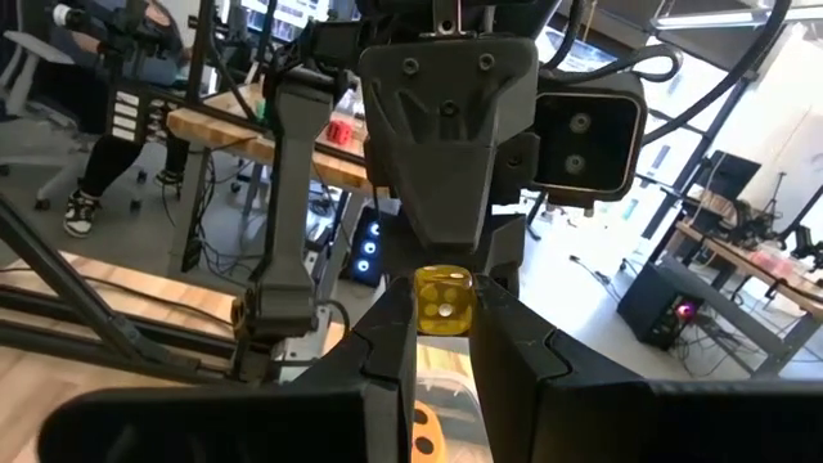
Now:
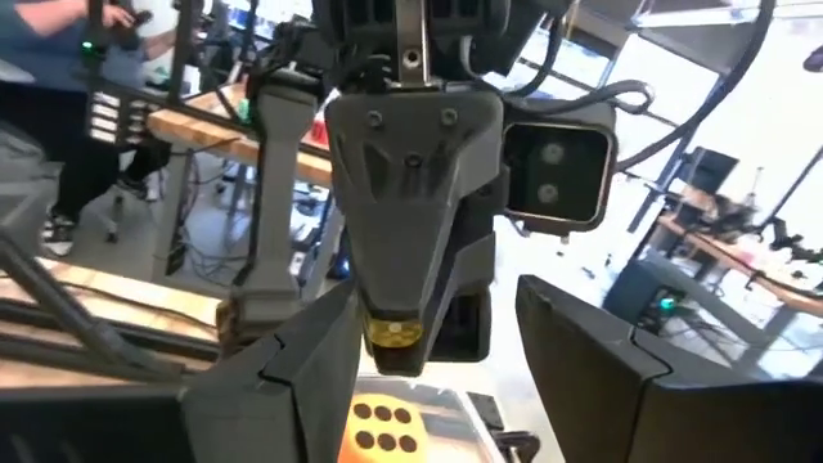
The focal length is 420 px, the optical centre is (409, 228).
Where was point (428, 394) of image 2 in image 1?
[444, 396]
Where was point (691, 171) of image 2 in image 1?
[709, 176]
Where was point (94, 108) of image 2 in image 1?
[115, 107]
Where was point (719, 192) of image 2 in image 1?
[739, 197]
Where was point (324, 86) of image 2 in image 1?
[340, 85]
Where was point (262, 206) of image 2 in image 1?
[279, 203]
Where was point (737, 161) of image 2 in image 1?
[758, 166]
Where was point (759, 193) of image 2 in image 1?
[780, 199]
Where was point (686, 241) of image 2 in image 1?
[703, 247]
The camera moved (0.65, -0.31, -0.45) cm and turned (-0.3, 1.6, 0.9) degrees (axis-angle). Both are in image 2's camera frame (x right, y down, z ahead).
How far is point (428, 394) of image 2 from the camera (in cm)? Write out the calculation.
Same point in image 1: (444, 396)
Lens distortion: small
Without the rotation = (444, 396) rotated by (0.3, -1.6, -0.9) degrees = (435, 393)
Shift in x = 435 - 428 = 7 px, too small to triangulate
Depth ~ 43.5 cm
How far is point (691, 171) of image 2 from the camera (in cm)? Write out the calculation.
Same point in image 1: (709, 176)
Lens distortion: small
Without the rotation = (709, 176) rotated by (0.3, -1.6, -0.9) degrees = (691, 170)
Shift in y = 170 - 171 = -1 px, too small to triangulate
Depth ~ 368.4 cm
